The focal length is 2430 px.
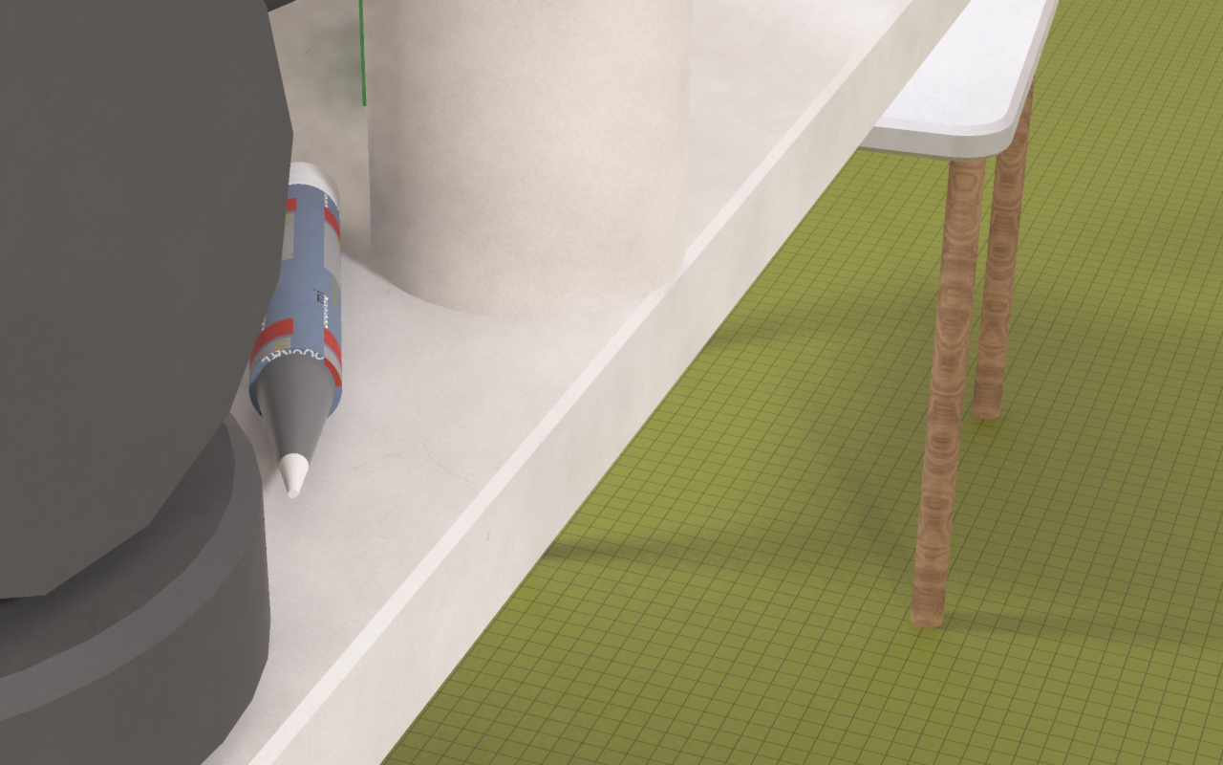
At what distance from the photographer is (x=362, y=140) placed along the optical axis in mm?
600

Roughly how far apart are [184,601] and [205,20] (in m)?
0.086

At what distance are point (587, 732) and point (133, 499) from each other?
1600mm

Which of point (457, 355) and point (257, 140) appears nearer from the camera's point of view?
point (257, 140)

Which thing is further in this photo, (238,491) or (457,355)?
(457,355)

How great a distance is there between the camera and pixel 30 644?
0.347m

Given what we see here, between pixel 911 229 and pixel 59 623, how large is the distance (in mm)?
2481

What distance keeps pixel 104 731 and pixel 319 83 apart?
0.310 meters

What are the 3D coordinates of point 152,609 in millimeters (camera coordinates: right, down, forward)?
(-67, 33, 356)

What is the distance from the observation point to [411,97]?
1.646ft

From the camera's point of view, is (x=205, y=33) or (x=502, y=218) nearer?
(x=205, y=33)

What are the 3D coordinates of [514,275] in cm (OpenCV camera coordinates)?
(-2.0, -2.2, 51.1)

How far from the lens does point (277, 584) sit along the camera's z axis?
425 mm

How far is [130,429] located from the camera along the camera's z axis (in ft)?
1.165

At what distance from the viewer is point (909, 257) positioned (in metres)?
2.720

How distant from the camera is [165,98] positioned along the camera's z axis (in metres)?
0.343

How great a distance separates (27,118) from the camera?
1.046 ft

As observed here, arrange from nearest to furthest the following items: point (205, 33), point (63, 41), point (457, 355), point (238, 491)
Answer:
point (63, 41) → point (205, 33) → point (238, 491) → point (457, 355)

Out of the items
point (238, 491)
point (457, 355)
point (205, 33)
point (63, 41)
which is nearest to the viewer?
point (63, 41)

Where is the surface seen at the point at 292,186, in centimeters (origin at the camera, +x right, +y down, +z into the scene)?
(-7.0, -4.3, 53.1)

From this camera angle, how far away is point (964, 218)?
189.1 centimetres

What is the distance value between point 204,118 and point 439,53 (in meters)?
0.146

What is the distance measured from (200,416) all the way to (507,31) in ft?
0.475
